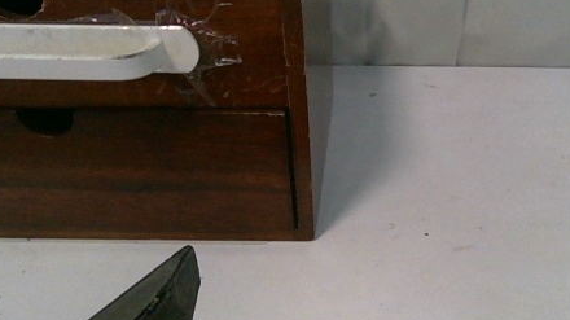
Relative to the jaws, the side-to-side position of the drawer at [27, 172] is 24.1 cm to the left.
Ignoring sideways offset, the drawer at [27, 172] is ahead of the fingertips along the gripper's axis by 22.5 cm.
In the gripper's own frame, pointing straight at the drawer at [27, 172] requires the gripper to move down.
